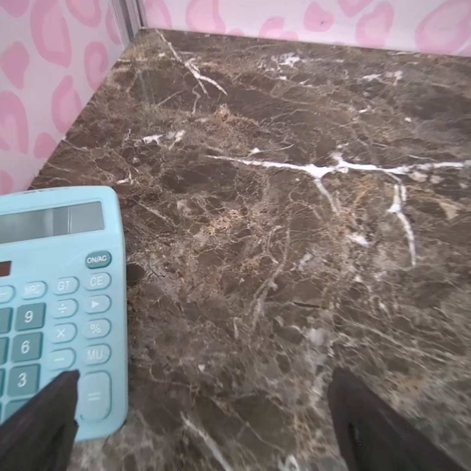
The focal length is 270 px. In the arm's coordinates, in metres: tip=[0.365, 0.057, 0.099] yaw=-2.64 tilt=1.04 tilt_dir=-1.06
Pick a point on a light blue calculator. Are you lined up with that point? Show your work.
Light blue calculator: at (30, 318)
Going straight down, the gripper lands at: (208, 397)
Gap right in the picture: about -0.108 m
Gap up in the picture: about 0.039 m
Picture right, in the arm's axes = (cos(yaw), sin(yaw)) = (cos(-2.64), sin(-2.64)) = (-0.877, -0.481)
Picture up, in the arm's axes = (-sin(yaw), cos(yaw)) = (0.481, -0.877)
Move = gap right * picture right + gap up * picture up = -0.108 * (-0.877, -0.481) + 0.039 * (0.481, -0.877) = (0.113, 0.018) m
Target = tip + move = (0.365, 0.057) + (0.113, 0.018) = (0.478, 0.075) m
Distance to move = sqrt(0.113^2 + 0.018^2) = 0.114 m
Lined up (within 0.02 m)? 0.114 >= 0.02, so no
